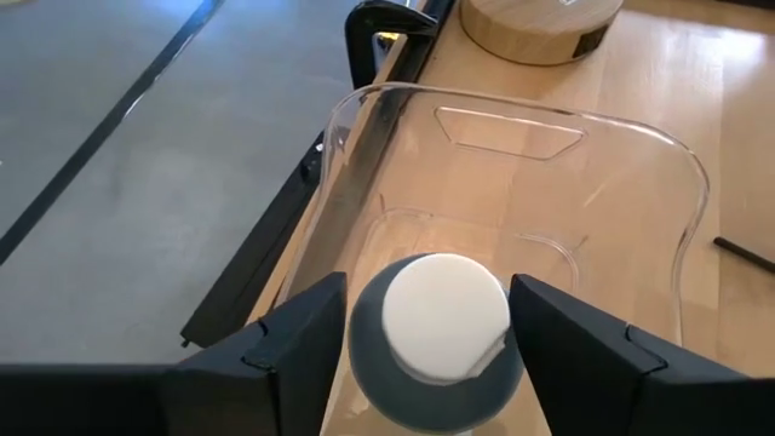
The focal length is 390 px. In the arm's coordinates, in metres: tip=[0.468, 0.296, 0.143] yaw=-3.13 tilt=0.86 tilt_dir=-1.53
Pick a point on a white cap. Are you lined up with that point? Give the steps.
White cap: at (445, 308)
Where the gripper would land, going straight down: (427, 290)
Offset right in the picture ~ 0.004 m
Offset up in the picture ~ -0.011 m
Picture right, in the arm's axes = (cos(yaw), sin(yaw)) = (cos(-3.13), sin(-3.13)) = (-1.000, -0.012)
Picture up, in the arm's axes = (-sin(yaw), cos(yaw)) = (0.012, -1.000)
Move = offset right * picture right + offset up * picture up = 0.004 * (-1.000, -0.012) + (-0.011) * (0.012, -1.000) = (-0.004, 0.011) m
Target = tip + move = (0.468, 0.296) + (-0.004, 0.011) = (0.464, 0.307) m
Length of the move = sqrt((-0.004)**2 + 0.011**2) = 0.012 m
Lined up (within 0.02 m)? 0.012 < 0.02, so yes
